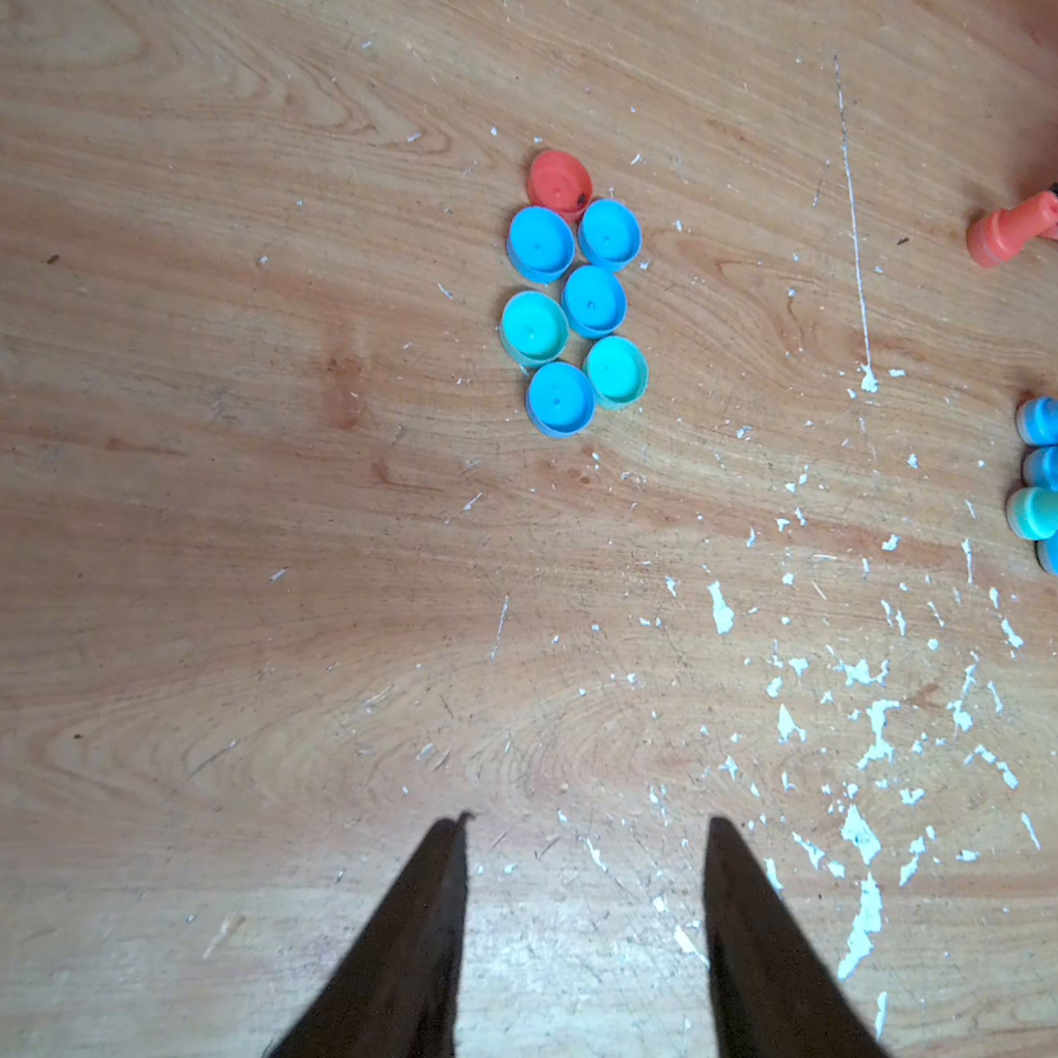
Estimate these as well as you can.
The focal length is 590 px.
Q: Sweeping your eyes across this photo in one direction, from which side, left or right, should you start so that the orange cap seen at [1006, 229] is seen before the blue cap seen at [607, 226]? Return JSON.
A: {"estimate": "right"}
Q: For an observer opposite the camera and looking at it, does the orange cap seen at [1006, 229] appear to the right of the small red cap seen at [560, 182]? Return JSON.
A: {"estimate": "no"}
